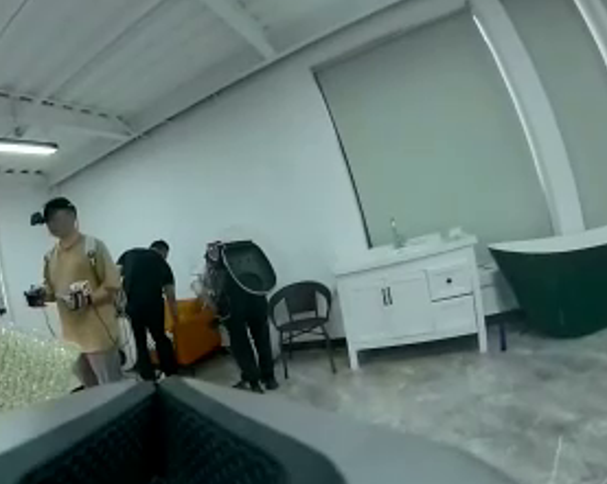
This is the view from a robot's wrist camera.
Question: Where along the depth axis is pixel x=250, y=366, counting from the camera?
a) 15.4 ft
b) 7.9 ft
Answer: b

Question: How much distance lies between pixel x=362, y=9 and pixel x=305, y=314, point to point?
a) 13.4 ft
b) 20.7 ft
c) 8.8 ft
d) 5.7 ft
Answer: c

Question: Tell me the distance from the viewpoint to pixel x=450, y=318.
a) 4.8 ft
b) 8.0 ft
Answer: b

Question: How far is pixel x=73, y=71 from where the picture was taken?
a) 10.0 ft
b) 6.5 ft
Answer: b

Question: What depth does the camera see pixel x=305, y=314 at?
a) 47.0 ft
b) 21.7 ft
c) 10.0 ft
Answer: c

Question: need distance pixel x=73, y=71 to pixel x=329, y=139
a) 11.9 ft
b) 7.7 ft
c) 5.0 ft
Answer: b

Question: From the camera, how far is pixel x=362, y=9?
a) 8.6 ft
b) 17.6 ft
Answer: a

